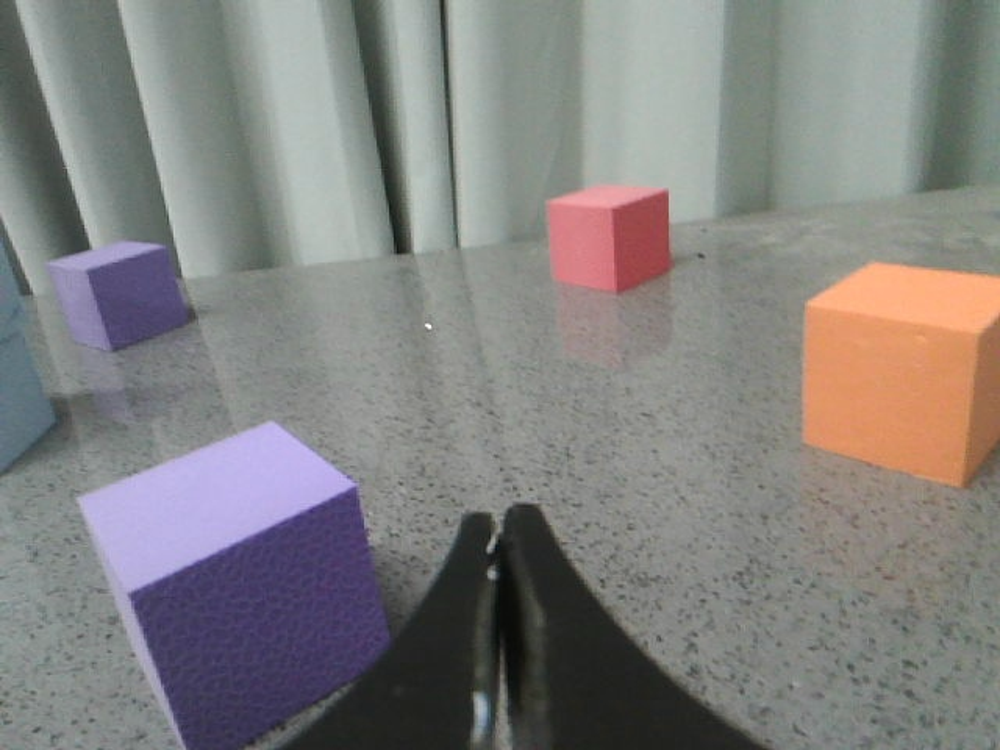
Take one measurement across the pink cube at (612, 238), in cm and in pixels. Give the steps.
True span: about 8.2 cm
Edges: (550, 241), (667, 236)
Span in the image = sqrt((667 - 550)^2 + (241 - 236)^2) = 117 px
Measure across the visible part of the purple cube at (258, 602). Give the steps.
True span: about 8.2 cm
Edges: (199, 451), (300, 708)
Span in the image = sqrt((300 - 199)^2 + (708 - 451)^2) = 276 px
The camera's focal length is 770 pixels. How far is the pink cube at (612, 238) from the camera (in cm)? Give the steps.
Distance from the camera = focal length * true span / span in the image = 770 * 8.2 / 117 = 54.0 cm
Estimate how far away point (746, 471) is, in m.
0.305
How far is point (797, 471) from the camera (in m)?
0.301
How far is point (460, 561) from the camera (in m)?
0.095
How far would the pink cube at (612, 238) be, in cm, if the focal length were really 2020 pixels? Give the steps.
Distance from the camera = focal length * true span / span in the image = 2020 * 8.2 / 117 = 141.6 cm
